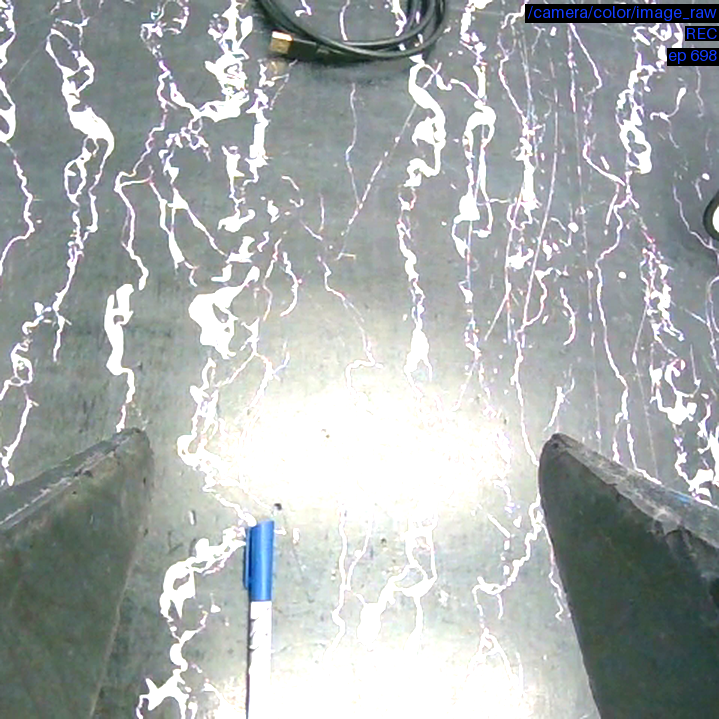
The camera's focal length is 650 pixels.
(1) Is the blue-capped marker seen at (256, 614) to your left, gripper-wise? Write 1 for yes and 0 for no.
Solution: 1
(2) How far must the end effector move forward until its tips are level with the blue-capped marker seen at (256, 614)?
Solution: 34 mm.
